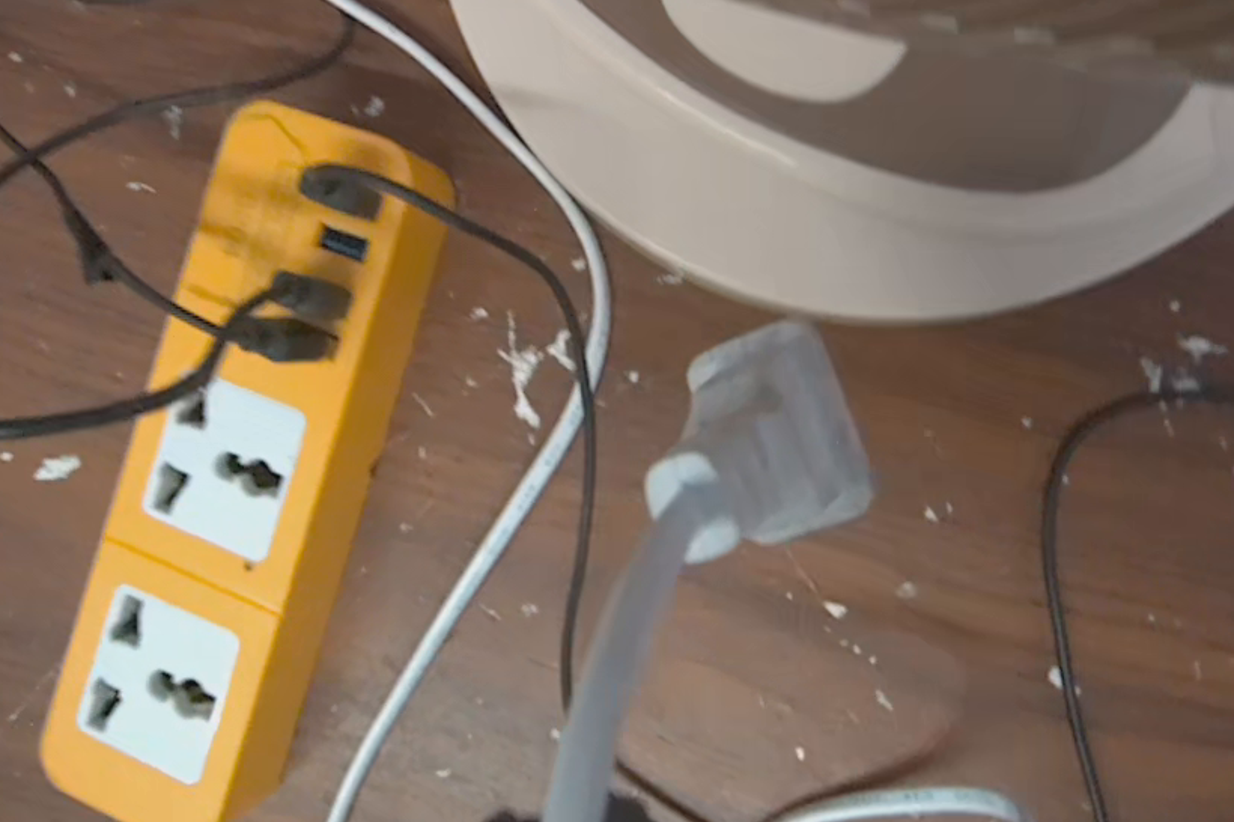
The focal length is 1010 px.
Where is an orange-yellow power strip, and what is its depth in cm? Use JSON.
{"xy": [238, 502], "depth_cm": 23.1}
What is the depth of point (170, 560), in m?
0.23
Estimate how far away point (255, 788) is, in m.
0.24
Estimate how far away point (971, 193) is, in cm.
20.5
